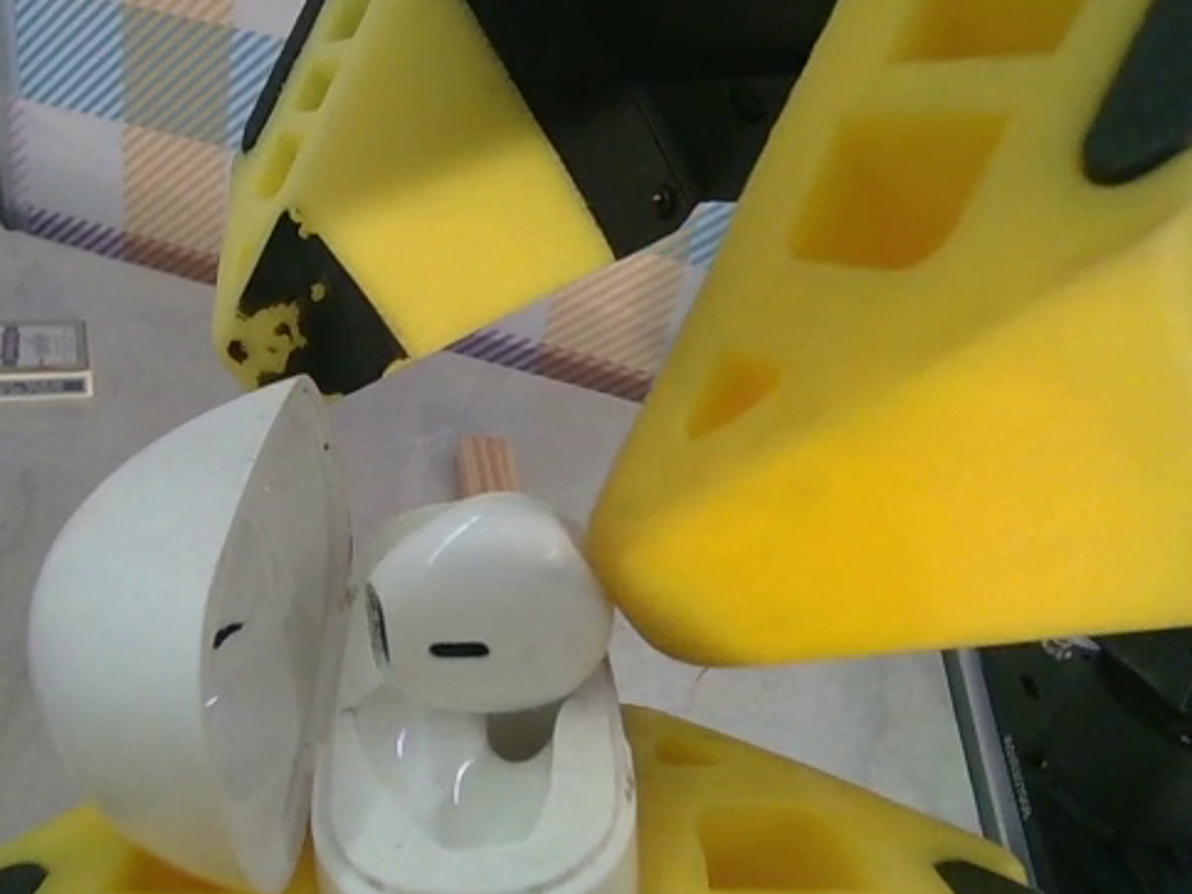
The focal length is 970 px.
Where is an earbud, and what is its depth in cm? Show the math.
Location: (489, 616)
Edges: (378, 665), (586, 561)
Apparent span = √((586 − 378)² + (665 − 561)²) = 233 px
Real span ≈ 1.5 cm
Depth = focal length × real span ÷ apparent span = 970 × 1.5 ÷ 233 = 6.2 cm
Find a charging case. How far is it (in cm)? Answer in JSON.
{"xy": [223, 712], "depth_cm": 5.2}
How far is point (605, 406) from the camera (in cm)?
63.7
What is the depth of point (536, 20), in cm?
13.5
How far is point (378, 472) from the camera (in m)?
0.531
